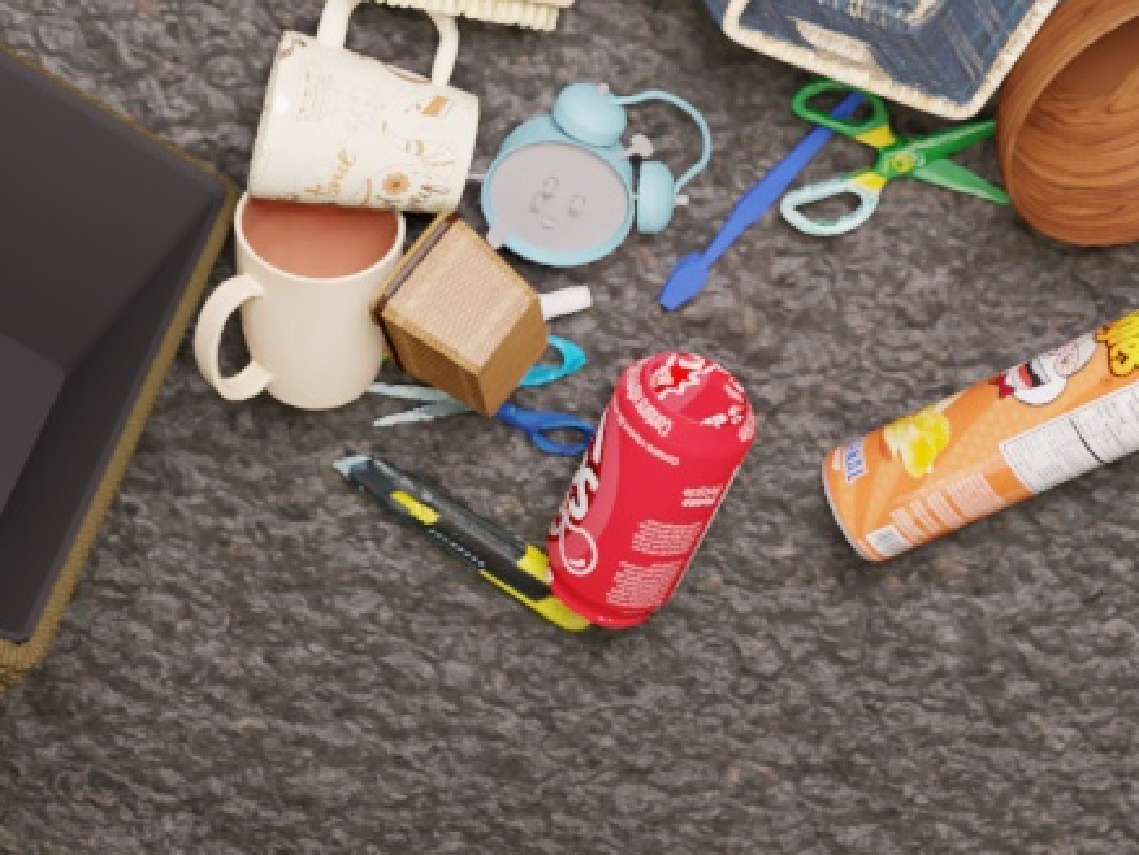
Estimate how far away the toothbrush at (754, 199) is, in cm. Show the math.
Edges: (860, 92), (663, 310)
Actual size across the line of sight: about 14.4 cm
Apparent size = sqrt((860 - 663)^2 + (310 - 92)^2) = 294 px
Focal length: about 2390 px
Depth = focal length * actual size / apparent size = 2390 * 14.4 / 294 = 117.1 cm
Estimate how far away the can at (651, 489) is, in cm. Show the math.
Edges: (712, 360), (578, 613)
Actual size across the line of sight: about 14.9 cm
Apparent size = sqrt((712 - 578)^2 + (613 - 360)^2) = 286 px
Depth = focal length * actual size / apparent size = 2390 * 14.9 / 286 = 124.5 cm
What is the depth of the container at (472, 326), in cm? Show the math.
Edges: (399, 265), (526, 373)
Actual size across the line of sight: about 8.1 cm
Apparent size = sqrt((526 - 399)^2 + (373 - 265)^2) = 167 px
Depth = focal length * actual size / apparent size = 2390 * 8.1 / 167 = 115.9 cm
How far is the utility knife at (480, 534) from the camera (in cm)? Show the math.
Edges: (339, 459), (593, 622)
Actual size across the line of sight: about 16.5 cm
Apparent size = sqrt((593 - 339)^2 + (622 - 459)^2) = 302 px
Depth = focal length * actual size / apparent size = 2390 * 16.5 / 302 = 130.6 cm
